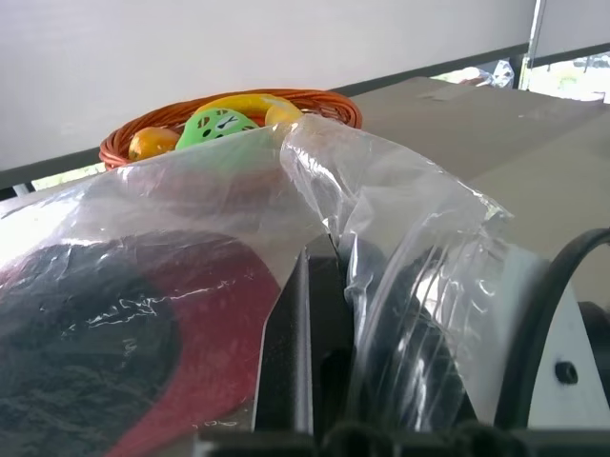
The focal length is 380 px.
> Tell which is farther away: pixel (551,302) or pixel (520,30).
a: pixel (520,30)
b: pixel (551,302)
a
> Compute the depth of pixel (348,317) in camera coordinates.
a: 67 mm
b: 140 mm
a
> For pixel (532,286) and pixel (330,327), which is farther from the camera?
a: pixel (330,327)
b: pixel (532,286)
b
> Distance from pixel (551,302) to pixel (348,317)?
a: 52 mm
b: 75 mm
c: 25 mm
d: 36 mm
a
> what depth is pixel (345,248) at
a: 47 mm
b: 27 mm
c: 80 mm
c
